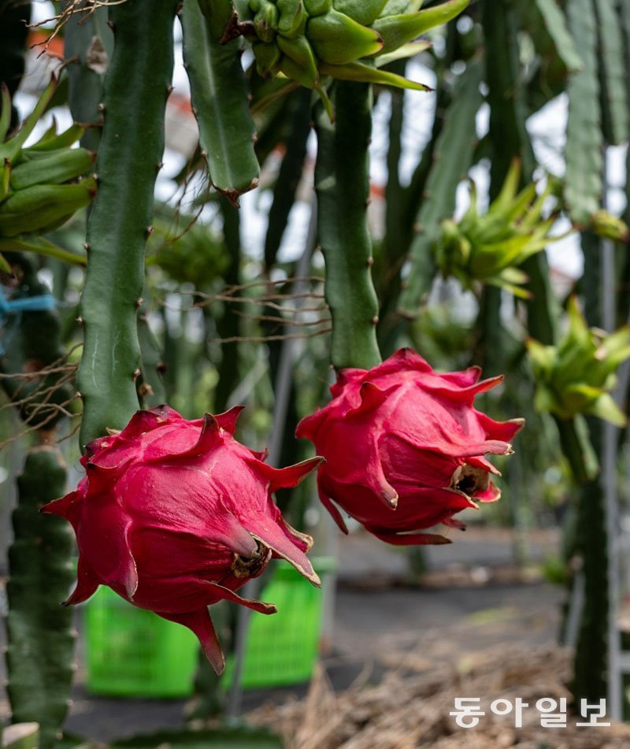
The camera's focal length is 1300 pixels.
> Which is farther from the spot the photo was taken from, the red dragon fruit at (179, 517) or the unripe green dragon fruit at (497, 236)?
The unripe green dragon fruit
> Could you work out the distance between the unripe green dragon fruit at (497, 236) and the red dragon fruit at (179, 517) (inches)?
20 in
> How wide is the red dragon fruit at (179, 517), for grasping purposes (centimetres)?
11 cm
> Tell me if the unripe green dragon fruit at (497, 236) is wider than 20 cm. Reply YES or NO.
NO
